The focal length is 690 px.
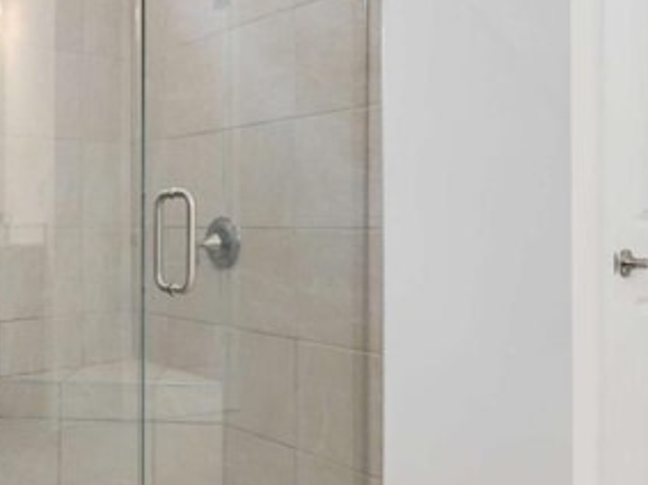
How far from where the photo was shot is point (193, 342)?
207 centimetres

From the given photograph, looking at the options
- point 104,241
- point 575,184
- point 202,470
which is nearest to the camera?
point 575,184

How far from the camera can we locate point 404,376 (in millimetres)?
1803

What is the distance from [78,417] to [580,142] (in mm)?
1704

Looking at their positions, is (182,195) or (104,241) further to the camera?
(104,241)

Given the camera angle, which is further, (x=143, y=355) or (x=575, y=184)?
(x=143, y=355)

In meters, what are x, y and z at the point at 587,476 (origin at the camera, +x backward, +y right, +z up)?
(-1.54, 0.54, -0.50)

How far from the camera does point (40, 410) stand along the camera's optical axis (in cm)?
226

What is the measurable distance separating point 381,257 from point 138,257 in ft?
2.84

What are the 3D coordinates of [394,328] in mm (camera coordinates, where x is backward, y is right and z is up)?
(-1826, 173, -224)

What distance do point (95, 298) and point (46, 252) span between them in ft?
0.79

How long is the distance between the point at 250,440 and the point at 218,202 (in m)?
0.72

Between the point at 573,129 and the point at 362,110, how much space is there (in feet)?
1.90

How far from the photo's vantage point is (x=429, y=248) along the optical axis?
1.76 metres

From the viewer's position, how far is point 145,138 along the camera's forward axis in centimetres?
209

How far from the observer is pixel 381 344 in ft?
6.11

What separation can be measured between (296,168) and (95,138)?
91cm

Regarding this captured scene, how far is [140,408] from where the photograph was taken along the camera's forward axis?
2.06 metres

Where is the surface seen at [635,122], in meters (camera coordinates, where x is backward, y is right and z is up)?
(-1.77, 0.71, 0.28)

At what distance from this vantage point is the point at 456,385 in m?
1.69

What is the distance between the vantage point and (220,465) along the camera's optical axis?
81.6 inches

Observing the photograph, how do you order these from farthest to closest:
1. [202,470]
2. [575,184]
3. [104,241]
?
[104,241]
[202,470]
[575,184]
